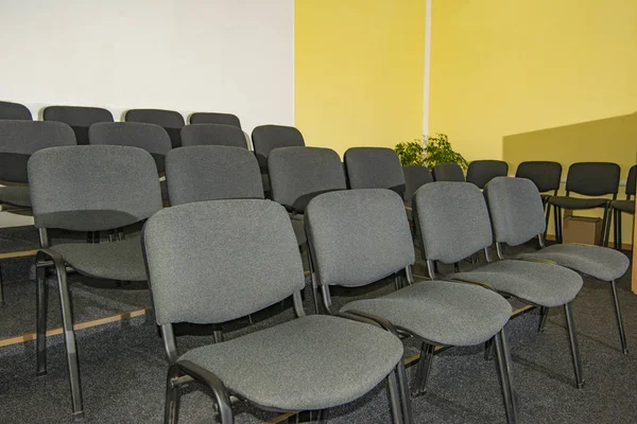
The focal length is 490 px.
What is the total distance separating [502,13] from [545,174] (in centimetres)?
202

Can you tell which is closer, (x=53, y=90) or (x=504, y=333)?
(x=504, y=333)

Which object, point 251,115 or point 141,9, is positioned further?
point 251,115

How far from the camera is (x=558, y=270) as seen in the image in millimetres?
2121

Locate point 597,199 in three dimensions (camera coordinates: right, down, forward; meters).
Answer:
(2.70, -0.12, 4.77)

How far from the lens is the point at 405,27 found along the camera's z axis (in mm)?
6270

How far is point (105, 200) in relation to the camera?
83.3 inches

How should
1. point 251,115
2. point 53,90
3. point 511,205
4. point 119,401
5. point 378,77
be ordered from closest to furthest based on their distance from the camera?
1. point 119,401
2. point 511,205
3. point 53,90
4. point 251,115
5. point 378,77

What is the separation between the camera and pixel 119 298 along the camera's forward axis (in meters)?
2.27

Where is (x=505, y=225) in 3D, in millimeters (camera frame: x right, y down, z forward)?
(964, 68, 2535)

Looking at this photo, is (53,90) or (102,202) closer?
(102,202)

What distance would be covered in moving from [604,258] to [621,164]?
3213 mm

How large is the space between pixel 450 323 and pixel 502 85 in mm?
5076

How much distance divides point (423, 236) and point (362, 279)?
1.35ft

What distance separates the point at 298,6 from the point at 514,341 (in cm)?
395

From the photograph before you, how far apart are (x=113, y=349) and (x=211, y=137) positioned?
1565 mm

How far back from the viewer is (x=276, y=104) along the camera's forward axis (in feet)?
15.8

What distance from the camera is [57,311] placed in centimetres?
208

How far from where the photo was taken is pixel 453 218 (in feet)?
7.26

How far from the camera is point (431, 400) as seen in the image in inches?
74.5

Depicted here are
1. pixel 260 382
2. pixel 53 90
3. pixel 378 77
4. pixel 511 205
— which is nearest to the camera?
pixel 260 382

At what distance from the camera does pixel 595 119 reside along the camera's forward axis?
204 inches

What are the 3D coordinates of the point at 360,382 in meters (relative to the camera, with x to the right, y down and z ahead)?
(0.09, 0.38, 1.11)
